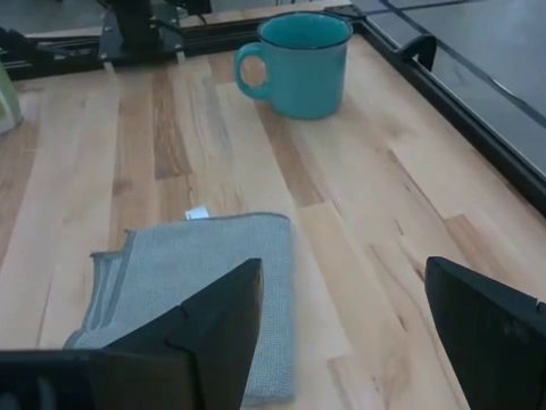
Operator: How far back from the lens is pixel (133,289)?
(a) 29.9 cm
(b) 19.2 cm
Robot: a
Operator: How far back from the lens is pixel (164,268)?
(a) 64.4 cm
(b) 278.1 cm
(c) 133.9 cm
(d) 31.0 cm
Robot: d
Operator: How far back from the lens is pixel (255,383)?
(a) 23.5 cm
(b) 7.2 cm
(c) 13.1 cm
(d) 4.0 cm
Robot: a
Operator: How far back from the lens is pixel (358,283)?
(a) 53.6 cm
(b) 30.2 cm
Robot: b
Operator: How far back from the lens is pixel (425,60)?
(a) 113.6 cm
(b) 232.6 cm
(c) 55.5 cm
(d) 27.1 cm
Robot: c
